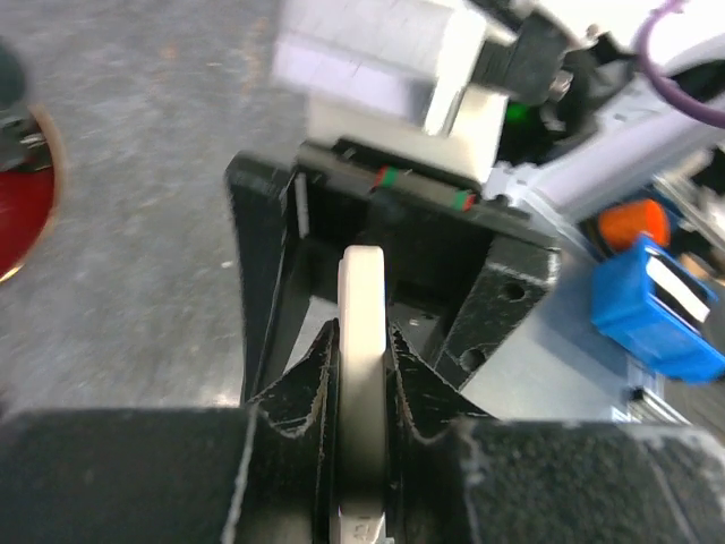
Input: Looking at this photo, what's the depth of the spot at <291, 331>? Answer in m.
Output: ~0.191 m.
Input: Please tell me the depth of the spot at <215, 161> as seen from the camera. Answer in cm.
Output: ~52.3 cm.
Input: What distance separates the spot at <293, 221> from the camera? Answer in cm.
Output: ~15.3 cm.
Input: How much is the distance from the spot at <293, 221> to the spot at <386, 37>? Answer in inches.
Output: ~2.9 in.
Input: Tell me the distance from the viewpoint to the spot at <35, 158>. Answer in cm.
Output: ~35.9 cm.
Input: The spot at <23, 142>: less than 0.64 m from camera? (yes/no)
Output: Yes.
